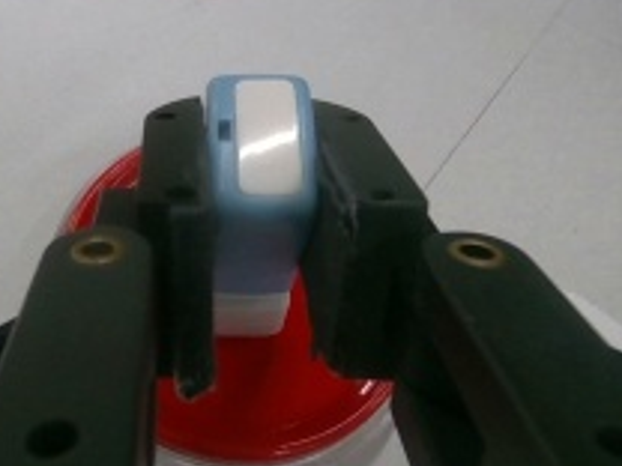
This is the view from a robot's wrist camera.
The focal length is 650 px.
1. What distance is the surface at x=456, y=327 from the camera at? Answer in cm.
Approximately 7.0 cm
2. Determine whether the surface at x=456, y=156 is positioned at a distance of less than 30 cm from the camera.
Yes
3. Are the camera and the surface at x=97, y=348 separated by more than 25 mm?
Yes
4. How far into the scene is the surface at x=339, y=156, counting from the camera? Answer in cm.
Approximately 9.2 cm
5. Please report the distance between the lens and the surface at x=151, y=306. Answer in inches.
Approximately 2.6 in
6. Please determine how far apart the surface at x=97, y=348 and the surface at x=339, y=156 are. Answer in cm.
Approximately 4.6 cm
